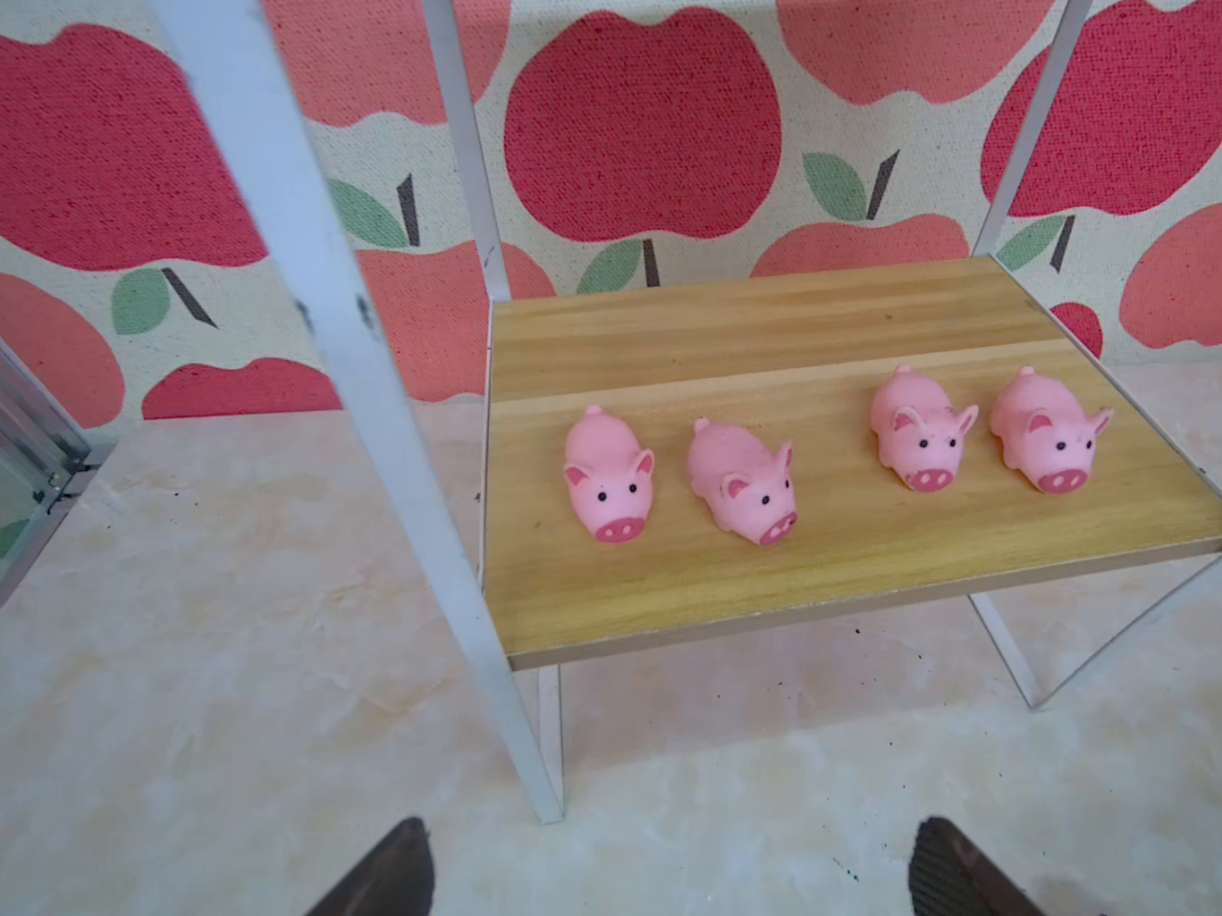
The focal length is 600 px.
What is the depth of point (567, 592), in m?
0.21
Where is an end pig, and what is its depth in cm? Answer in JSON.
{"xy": [608, 466], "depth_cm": 21.3}
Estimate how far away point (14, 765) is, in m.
0.33
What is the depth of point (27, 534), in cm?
48.7
